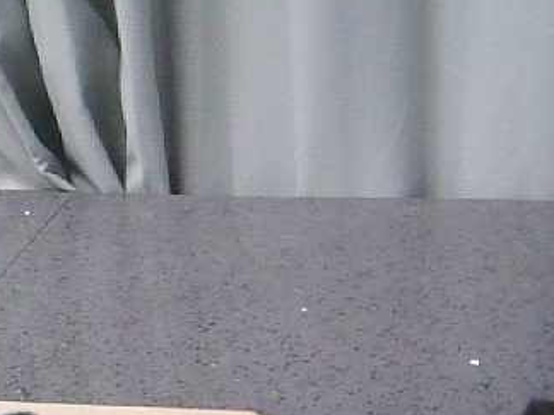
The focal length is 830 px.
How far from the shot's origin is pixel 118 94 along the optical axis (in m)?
0.72

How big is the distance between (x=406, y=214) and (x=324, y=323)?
18.0 cm

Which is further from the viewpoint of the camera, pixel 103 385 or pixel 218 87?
pixel 218 87

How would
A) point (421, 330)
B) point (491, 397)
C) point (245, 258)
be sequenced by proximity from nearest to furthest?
point (491, 397) < point (421, 330) < point (245, 258)

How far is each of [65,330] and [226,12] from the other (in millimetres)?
305

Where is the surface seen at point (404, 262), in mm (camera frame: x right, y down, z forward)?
(93, 40, 606)

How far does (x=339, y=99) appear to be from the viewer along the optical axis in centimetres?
68.6

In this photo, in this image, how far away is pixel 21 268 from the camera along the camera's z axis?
61.7 cm

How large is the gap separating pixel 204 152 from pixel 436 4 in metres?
0.24

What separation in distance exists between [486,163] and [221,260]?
0.24m

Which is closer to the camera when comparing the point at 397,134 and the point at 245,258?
the point at 245,258

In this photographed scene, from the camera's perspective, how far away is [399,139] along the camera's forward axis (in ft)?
2.30

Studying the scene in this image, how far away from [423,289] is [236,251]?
0.477 ft

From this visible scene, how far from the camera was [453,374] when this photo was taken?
1.570 ft

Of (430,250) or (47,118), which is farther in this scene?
(47,118)

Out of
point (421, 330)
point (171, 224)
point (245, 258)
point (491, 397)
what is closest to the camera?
point (491, 397)

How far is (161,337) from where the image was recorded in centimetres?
52.6

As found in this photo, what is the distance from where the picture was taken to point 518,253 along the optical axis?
61.4 cm

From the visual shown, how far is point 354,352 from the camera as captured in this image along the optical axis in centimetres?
50.3

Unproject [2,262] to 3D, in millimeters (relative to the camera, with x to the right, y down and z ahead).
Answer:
(-204, 41, 627)

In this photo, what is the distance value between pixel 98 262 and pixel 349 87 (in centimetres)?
24.3

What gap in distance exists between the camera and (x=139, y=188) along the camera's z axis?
0.73 meters

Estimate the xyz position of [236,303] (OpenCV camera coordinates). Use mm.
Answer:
(-27, 64, 561)
